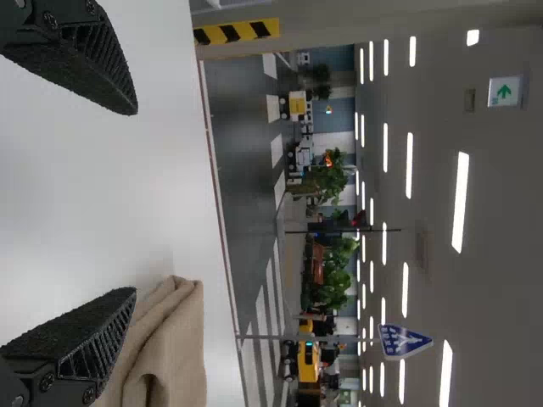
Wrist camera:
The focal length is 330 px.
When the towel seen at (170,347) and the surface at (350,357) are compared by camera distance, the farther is the surface at (350,357).
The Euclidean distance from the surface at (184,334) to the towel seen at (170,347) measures four centimetres.
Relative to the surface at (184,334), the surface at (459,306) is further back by three hundred ninety-seven centimetres.
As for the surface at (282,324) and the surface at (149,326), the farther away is the surface at (282,324).
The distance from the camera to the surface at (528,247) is two hundred eighty centimetres.
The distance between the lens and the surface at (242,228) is four hundred nineteen centimetres.
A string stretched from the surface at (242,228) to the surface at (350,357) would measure seven hundred twenty-five centimetres.
